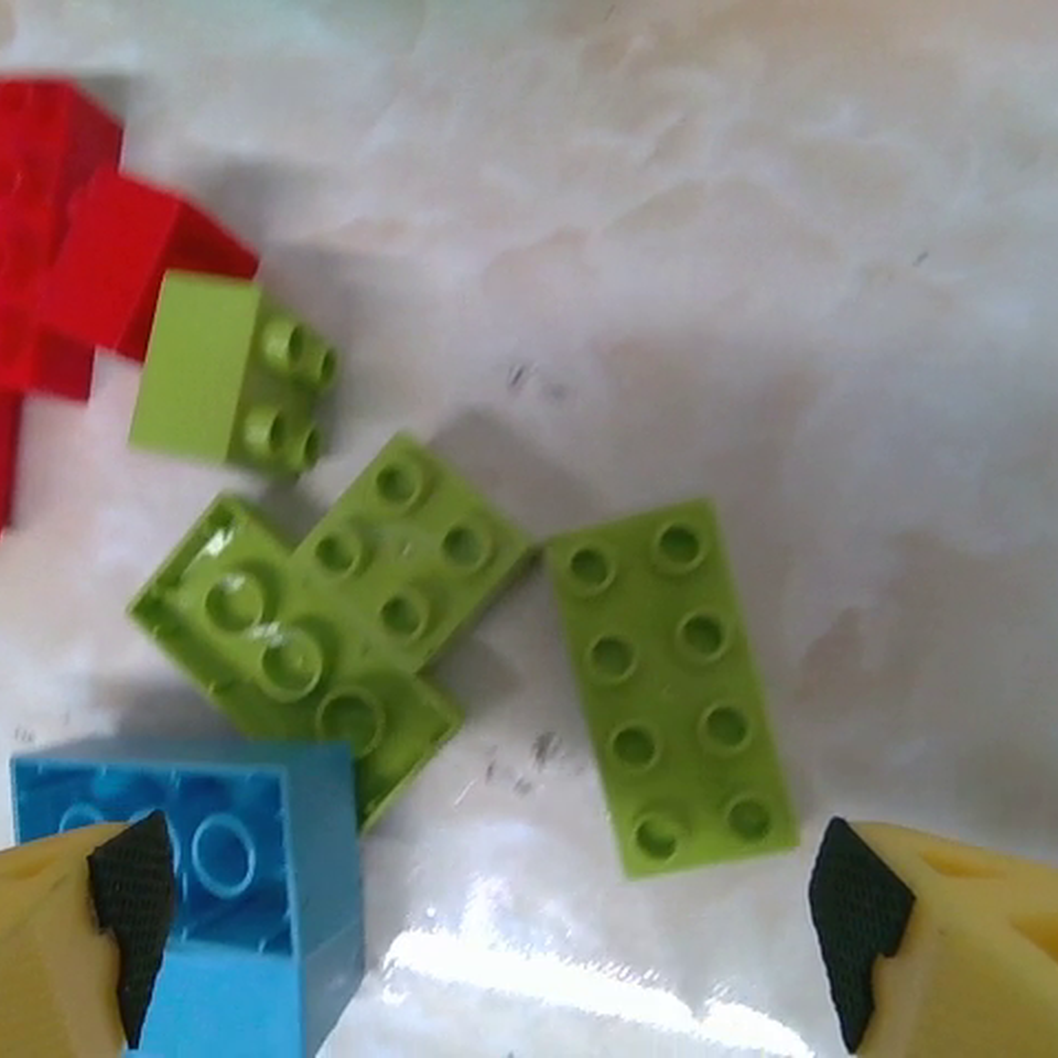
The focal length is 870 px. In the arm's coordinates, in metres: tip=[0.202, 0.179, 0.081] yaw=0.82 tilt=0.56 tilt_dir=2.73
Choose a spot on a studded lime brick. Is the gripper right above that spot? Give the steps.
Studded lime brick: pixel (662, 655)
Going straight down, the gripper lands at: (564, 750)
Error right in the picture: about 0.018 m
Error up in the picture: about 0.018 m
Picture right, in the arm's axes = (cos(yaw), sin(yaw)) = (cos(0.82), sin(0.82)) = (0.682, 0.731)
Picture up, in the arm's axes = (-sin(yaw), cos(yaw)) = (-0.731, 0.682)
Move = error right * picture right + error up * picture up = 0.018 * (0.682, 0.731) + 0.018 * (-0.731, 0.682) = (-0.001, 0.025) m
Goal = tip + move = (0.202, 0.179) + (-0.001, 0.025) = (0.201, 0.204) m
Length of the move = sqrt((-0.001)^2 + 0.025^2) = 0.025 m
Lined up (within 0.02 m)? 0.025 >= 0.02, so no
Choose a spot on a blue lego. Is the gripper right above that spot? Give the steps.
Blue lego: pixel (265, 957)
Going straight down, the gripper lands at: (564, 750)
Error right in the picture: about -0.045 m
Error up in the picture: about -0.030 m
Picture right, in the arm's axes = (cos(yaw), sin(yaw)) = (cos(0.82), sin(0.82)) = (0.682, 0.731)
Picture up, in the arm's axes = (-sin(yaw), cos(yaw)) = (-0.731, 0.682)
Move = error right * picture right + error up * picture up = -0.045 * (0.682, 0.731) + (-0.030) * (-0.731, 0.682) = (-0.009, -0.053) m
Goal = tip + move = (0.202, 0.179) + (-0.009, -0.053) = (0.193, 0.126) m
Length of the move = sqrt((-0.009)^2 + (-0.053)^2) = 0.054 m
Lined up (within 0.02 m)? 0.054 >= 0.02, so no
